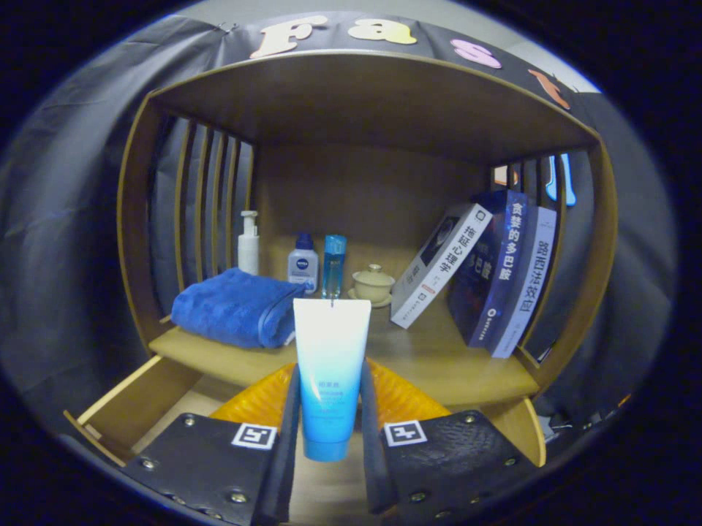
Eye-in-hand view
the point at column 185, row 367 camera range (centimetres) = 26.6
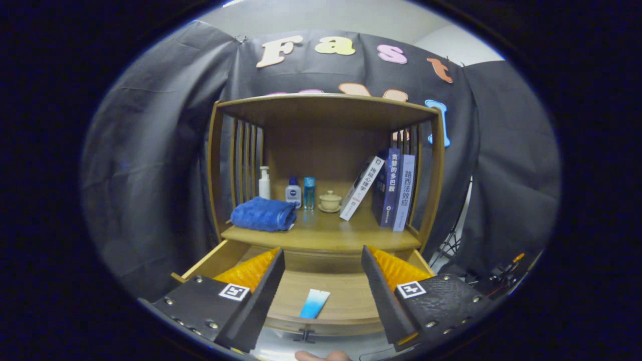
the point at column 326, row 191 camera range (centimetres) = 68.3
